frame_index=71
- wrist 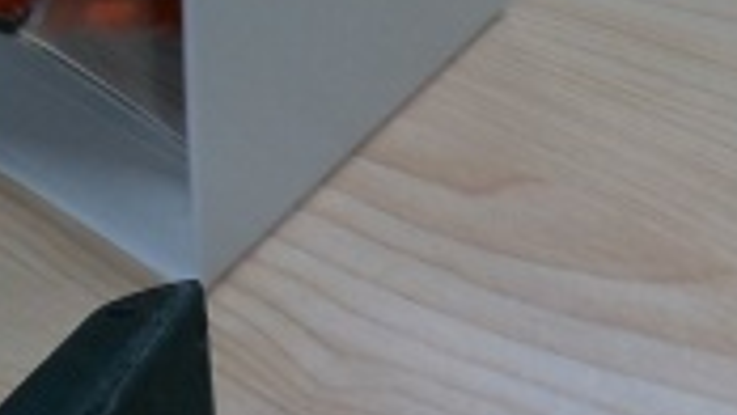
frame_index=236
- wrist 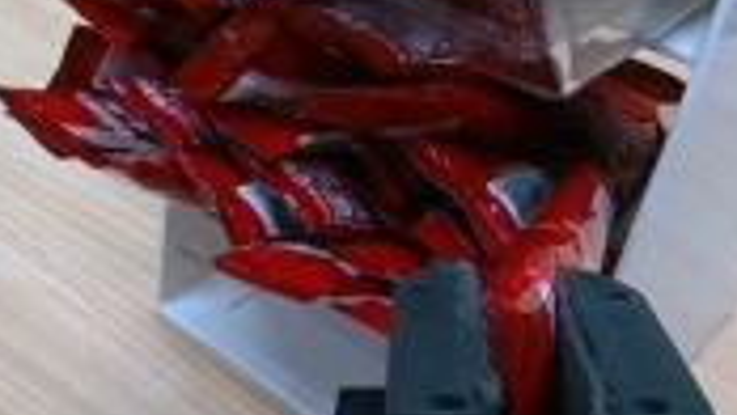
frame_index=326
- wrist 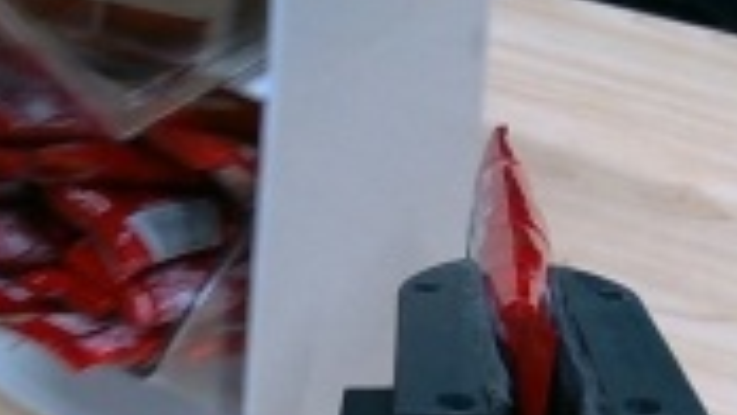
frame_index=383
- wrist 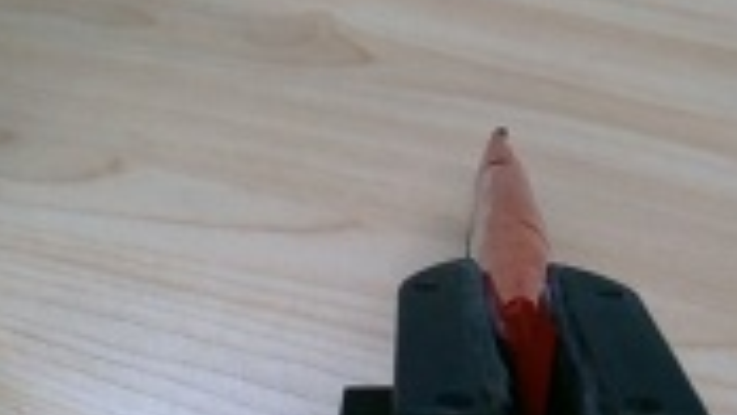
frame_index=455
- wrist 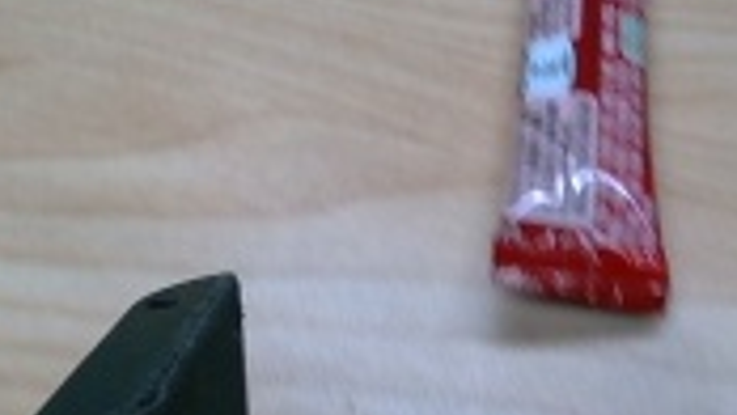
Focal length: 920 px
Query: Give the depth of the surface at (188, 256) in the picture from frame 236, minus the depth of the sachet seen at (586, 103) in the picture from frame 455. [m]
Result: 0.135
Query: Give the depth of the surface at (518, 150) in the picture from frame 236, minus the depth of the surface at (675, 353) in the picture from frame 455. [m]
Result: 0.037
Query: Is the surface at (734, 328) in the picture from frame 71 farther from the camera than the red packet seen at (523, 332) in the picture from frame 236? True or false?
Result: True
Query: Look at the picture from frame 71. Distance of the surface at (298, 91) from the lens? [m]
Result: 0.199
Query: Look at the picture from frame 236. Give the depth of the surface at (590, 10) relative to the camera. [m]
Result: 0.139
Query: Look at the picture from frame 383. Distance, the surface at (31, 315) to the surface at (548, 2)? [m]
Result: 0.178
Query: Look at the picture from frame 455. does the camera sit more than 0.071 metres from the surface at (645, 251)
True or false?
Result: True
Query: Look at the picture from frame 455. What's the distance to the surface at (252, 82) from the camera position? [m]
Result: 0.182
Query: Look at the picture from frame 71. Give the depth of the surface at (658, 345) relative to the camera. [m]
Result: 0.189
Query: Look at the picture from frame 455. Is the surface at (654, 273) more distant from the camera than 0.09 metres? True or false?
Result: True
